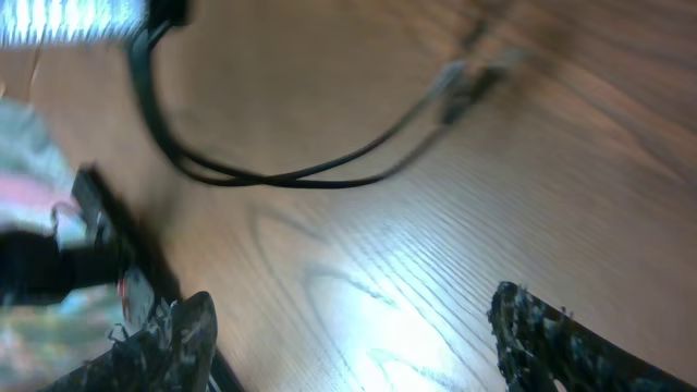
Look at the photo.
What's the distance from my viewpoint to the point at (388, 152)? 292 mm
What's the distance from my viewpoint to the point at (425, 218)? 273 mm
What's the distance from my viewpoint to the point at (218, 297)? 406 mm
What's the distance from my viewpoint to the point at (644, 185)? 202 mm
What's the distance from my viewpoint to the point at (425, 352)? 271 mm
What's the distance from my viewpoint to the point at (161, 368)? 69 mm
